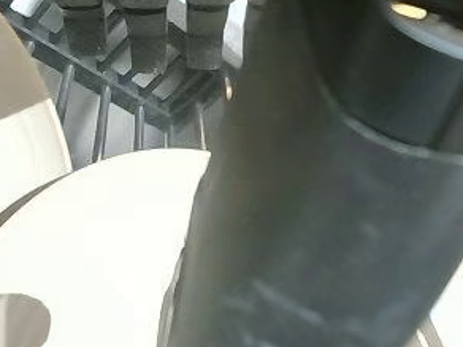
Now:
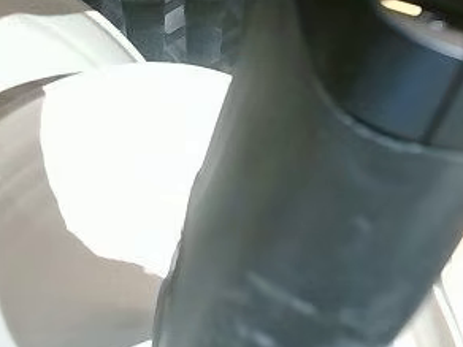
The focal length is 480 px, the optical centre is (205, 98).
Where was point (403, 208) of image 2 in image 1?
on the gripper
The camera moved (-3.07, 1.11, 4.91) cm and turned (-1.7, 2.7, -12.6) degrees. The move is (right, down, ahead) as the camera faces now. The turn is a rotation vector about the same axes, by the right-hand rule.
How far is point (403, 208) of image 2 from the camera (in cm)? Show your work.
Match in image 1: it moves with the camera, so can't triangulate
Estimated depth ≈ 5.3 cm
